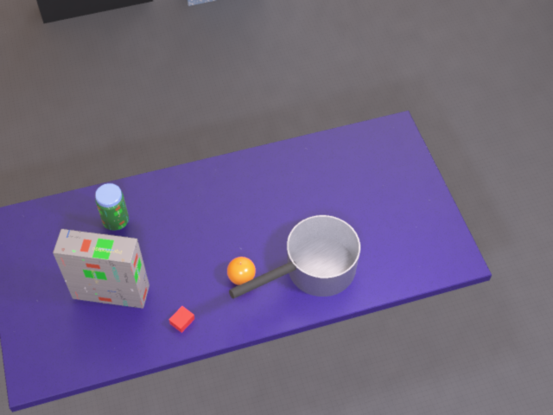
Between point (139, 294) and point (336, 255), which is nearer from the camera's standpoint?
point (139, 294)

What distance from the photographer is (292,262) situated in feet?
6.358

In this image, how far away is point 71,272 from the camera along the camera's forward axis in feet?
6.175

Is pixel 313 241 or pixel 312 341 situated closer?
pixel 313 241

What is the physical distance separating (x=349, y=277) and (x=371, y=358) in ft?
3.195

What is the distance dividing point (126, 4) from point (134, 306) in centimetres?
218.3

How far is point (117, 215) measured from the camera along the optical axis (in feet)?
6.711

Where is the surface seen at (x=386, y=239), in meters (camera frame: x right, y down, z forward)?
(0.271, 0.080, 2.082)

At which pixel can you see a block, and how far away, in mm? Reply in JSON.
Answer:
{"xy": [181, 319], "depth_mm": 1938}

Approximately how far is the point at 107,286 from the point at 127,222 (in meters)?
0.238

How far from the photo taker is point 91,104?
3.497m

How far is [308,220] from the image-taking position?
2011mm

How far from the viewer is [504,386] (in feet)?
9.209

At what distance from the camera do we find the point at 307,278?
1938 mm

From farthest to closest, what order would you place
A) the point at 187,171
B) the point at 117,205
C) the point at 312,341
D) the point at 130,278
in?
the point at 312,341 → the point at 187,171 → the point at 117,205 → the point at 130,278

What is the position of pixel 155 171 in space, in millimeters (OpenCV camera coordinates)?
(-314, -93, 2200)

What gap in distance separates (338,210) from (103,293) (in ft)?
2.018

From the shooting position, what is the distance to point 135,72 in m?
3.596

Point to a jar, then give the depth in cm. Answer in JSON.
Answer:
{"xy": [111, 207], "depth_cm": 201.6}
